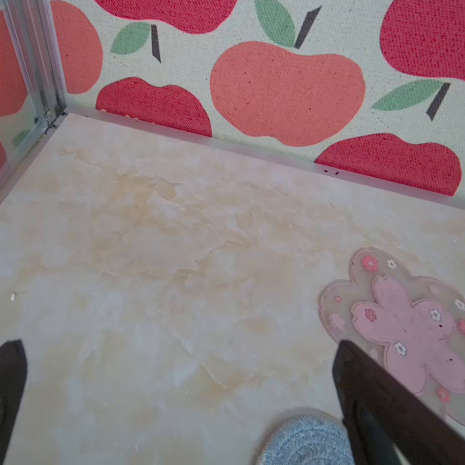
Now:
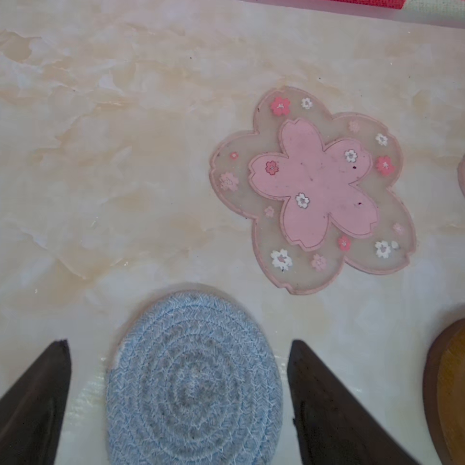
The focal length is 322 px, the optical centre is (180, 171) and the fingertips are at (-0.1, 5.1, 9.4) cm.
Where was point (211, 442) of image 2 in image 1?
out of view
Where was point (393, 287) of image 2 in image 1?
out of view
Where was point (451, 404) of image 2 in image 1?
out of view
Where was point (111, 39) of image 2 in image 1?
[233, 192]
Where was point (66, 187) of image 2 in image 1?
[206, 305]
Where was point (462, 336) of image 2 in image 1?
out of view
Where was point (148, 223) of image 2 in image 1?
[273, 347]
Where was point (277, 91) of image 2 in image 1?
[365, 250]
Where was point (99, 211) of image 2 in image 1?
[233, 329]
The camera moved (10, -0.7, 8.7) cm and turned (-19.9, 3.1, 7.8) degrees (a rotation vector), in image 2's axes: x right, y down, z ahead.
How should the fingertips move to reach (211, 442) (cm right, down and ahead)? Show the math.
In image 1: out of view, so can't triangulate
Depth by eye ≈ 18.4 cm
Right of the camera ≈ 1.8 cm
Down from the camera ≈ 14.5 cm
Offset = (right, down, depth) - fingertips = (1.8, 14.5, 18.4) - (-0.1, 5.1, 9.4) = (1.9, 9.4, 9.0) cm
Would closing now pinch that exact spot? no
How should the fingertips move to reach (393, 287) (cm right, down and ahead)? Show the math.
In image 1: out of view, so can't triangulate
Depth by eye ≈ 22.0 cm
Right of the camera ≈ 14.6 cm
Down from the camera ≈ 7.4 cm
Offset = (right, down, depth) - fingertips = (14.6, 7.4, 22.0) - (-0.1, 5.1, 9.4) = (14.7, 2.3, 12.6) cm
Would closing now pinch that exact spot? no
